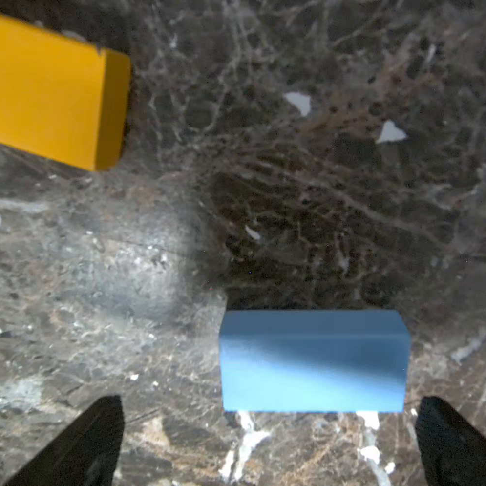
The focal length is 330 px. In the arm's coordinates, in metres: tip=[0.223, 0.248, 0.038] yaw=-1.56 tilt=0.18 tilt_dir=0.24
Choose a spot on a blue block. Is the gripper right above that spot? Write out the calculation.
Blue block: at (299, 360)
Where the gripper would land: (270, 389)
Gap right in the image ≈ 0.008 m
Gap up in the image ≈ 0.010 m
Image right, in the arm's axes = (cos(yaw), sin(yaw)) = (cos(-1.56), sin(-1.56)) = (0.011, -1.000)
Image up, in the arm's axes = (-sin(yaw), cos(yaw)) = (1.000, 0.011)
Move = gap right * image right + gap up * image up = 0.008 * (0.011, -1.000) + 0.010 * (1.000, 0.011) = (0.010, -0.008) m
Goal = tip + move = (0.223, 0.248) + (0.010, -0.008) = (0.233, 0.240) m
Distance to move = sqrt(0.010^2 + (-0.008)^2) = 0.013 m
Lined up (within 0.02 m)? 0.013 < 0.02, so yes
